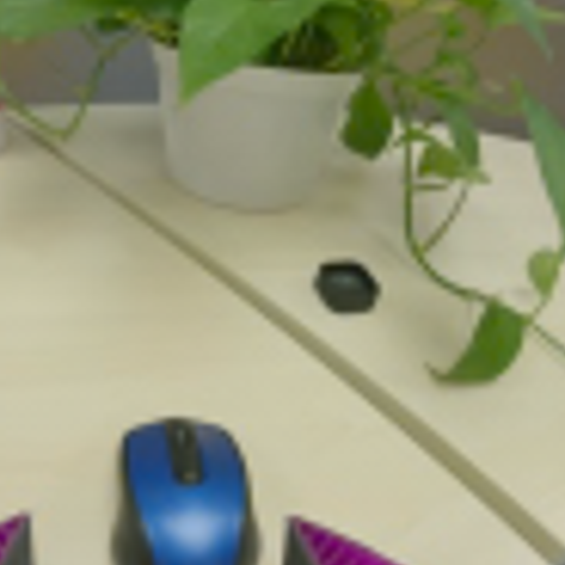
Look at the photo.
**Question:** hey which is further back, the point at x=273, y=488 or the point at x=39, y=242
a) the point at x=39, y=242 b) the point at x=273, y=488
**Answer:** a)

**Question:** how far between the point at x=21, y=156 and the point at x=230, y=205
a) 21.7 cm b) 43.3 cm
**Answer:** a)

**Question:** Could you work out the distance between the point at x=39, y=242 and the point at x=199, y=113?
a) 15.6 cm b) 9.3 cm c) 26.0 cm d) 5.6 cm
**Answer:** a)

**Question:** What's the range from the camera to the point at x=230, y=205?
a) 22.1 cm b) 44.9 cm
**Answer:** b)

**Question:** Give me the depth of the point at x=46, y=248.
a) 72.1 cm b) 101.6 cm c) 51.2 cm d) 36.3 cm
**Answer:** d)

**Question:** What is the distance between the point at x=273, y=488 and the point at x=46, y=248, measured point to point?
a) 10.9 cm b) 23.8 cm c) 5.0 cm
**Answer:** b)

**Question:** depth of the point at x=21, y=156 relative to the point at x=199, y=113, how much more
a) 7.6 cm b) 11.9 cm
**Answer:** a)

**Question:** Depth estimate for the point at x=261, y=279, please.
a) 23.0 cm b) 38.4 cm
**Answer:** b)

